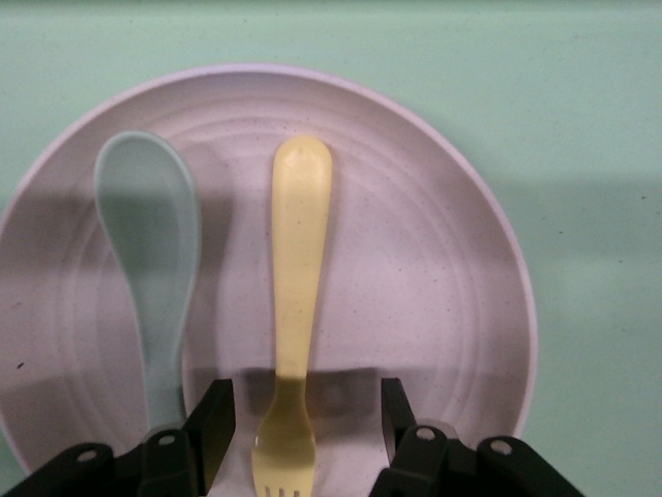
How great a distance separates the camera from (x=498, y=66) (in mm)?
150

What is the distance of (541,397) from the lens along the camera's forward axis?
6.55 inches

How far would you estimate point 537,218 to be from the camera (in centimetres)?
15.7

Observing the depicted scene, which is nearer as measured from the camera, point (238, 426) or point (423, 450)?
point (423, 450)

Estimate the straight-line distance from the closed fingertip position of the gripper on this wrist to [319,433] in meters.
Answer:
0.019

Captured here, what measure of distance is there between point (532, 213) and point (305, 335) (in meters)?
0.101

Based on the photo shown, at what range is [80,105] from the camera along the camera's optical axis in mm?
158

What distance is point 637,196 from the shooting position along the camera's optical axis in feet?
0.507

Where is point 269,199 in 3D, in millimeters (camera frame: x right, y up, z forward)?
(-25, 20, 156)

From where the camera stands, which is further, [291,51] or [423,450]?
[291,51]

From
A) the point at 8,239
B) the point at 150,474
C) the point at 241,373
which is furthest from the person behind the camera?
the point at 241,373

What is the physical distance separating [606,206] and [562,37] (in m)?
0.066

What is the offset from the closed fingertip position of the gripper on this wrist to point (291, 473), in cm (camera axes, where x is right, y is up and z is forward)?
(-0.6, -2.7, -0.9)

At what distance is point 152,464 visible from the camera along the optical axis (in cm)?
10.1

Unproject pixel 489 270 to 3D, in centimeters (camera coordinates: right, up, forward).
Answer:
(5.8, -0.8, 14.8)

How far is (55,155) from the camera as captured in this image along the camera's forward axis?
0.132 meters

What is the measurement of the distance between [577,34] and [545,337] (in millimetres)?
117

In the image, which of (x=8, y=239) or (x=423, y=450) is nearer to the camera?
(x=423, y=450)

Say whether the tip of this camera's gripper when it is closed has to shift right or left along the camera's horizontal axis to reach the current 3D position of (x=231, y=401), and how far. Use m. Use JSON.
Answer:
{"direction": "left", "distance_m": 0.028}

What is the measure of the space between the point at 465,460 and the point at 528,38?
0.483ft

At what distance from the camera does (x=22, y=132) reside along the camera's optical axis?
0.161 meters

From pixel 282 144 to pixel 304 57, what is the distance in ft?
0.119

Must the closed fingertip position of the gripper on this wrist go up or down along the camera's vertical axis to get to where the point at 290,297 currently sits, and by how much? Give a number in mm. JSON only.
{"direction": "up", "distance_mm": 42}

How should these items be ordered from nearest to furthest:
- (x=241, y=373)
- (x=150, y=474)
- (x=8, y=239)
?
(x=150, y=474) → (x=8, y=239) → (x=241, y=373)

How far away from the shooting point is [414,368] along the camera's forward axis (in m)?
0.165

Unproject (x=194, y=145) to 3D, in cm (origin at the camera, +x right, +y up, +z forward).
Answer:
(-5.2, 3.9, 14.8)

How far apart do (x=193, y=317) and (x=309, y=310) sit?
0.048m
